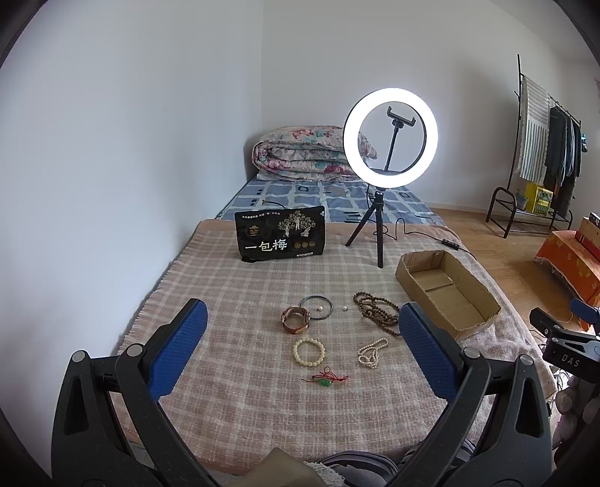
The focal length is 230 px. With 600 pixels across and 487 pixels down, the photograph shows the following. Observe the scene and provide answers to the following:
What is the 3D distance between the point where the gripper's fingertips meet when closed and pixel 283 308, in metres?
0.37

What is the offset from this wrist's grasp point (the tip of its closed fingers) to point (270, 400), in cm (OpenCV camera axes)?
(-4.7, 22.4, 16.8)

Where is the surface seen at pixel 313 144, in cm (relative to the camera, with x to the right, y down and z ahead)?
(7.4, -52.2, 123.8)

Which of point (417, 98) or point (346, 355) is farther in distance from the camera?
point (417, 98)

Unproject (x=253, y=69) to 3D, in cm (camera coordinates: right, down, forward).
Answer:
(-31.4, -112.6, 123.5)

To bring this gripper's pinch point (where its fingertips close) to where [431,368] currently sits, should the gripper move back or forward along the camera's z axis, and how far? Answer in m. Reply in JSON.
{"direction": "back", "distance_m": 0.060}

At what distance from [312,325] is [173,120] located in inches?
25.83

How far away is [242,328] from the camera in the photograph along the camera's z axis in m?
0.42

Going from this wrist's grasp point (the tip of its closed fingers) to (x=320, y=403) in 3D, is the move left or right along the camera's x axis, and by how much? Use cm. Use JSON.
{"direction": "right", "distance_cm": 3.1}

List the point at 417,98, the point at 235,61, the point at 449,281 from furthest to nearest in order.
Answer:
the point at 235,61 → the point at 449,281 → the point at 417,98

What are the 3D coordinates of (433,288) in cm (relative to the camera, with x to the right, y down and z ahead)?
(33.7, 13.1, 50.8)

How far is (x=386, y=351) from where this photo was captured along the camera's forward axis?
1.227 ft

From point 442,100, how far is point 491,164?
2.722 ft

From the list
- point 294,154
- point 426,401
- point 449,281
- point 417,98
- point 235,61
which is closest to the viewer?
point 426,401

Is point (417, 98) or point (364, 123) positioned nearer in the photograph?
point (417, 98)

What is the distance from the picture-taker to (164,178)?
546 millimetres

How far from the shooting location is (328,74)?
143.4cm

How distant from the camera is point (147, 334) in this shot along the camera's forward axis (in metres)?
0.38

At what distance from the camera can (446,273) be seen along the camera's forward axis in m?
0.55

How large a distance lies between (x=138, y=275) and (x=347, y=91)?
1.75 metres

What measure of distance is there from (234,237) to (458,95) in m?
2.09

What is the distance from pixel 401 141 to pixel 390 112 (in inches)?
57.19

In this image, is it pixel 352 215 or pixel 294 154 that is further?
pixel 294 154

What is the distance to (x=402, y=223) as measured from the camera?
2.849ft

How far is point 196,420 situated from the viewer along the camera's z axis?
0.808 feet

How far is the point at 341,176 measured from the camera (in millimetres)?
1357

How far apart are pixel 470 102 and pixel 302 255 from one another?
6.821 feet
